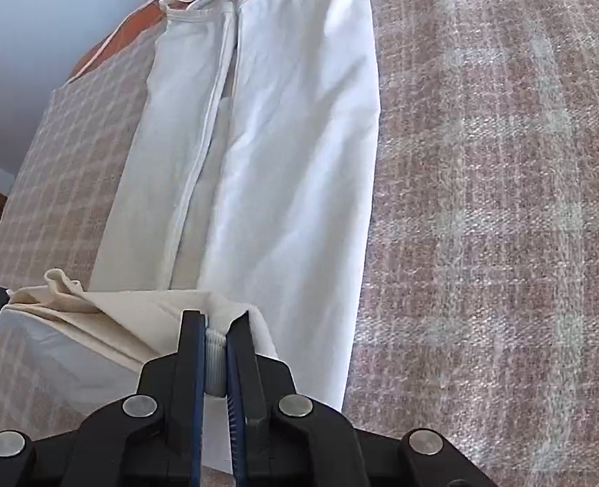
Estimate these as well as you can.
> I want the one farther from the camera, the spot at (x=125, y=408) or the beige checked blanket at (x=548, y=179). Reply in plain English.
That's the beige checked blanket at (x=548, y=179).
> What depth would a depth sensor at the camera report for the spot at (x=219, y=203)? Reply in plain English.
It's about 221 millimetres away.
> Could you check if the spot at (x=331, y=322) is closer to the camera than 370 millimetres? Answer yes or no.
Yes.
